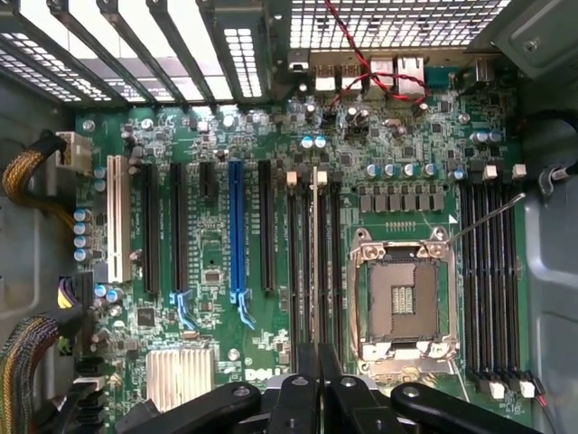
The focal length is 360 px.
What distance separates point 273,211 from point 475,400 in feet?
0.65

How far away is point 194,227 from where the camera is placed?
0.832 feet

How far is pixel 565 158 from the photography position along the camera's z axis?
0.22m

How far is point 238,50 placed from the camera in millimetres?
179

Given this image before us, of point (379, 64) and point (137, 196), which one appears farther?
point (137, 196)

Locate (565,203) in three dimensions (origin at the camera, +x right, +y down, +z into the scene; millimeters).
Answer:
(177, -11, 224)

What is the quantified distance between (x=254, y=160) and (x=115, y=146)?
0.10 meters

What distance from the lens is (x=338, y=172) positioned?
23.7 cm

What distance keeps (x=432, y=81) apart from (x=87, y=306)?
0.28m

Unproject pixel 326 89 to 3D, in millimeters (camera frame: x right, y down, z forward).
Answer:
(26, -89, 242)

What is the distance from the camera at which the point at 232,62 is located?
193mm

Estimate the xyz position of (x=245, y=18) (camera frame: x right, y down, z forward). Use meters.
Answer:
(-0.019, -0.087, 0.152)

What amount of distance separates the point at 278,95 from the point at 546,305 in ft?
0.77

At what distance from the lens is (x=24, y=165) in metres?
0.18

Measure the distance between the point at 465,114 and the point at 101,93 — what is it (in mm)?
251

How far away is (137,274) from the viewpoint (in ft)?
0.82

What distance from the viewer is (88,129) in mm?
252

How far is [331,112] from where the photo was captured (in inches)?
9.26

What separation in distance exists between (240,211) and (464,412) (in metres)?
0.18

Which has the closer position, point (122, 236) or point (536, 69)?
point (536, 69)

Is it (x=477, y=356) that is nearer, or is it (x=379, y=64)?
(x=379, y=64)
